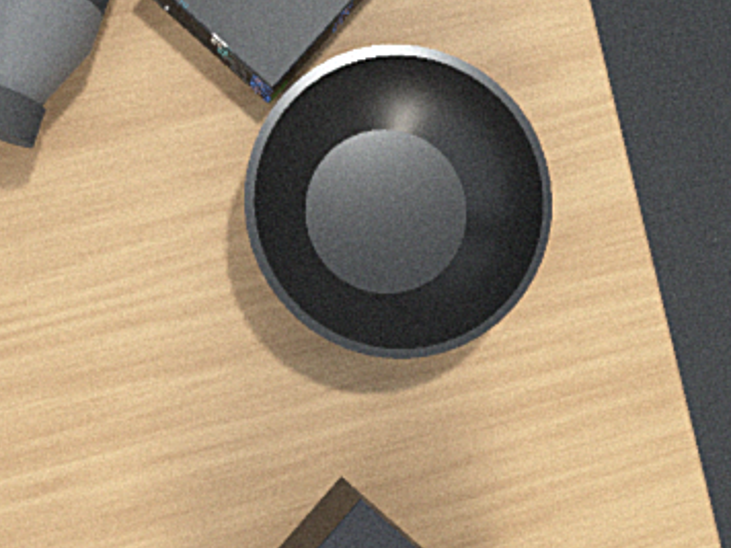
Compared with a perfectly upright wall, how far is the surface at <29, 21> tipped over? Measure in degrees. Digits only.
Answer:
61
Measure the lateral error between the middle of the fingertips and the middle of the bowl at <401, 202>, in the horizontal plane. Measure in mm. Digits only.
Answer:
83
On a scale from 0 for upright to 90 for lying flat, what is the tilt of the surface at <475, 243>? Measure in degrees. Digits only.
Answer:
49
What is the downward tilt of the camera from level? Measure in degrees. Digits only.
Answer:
80
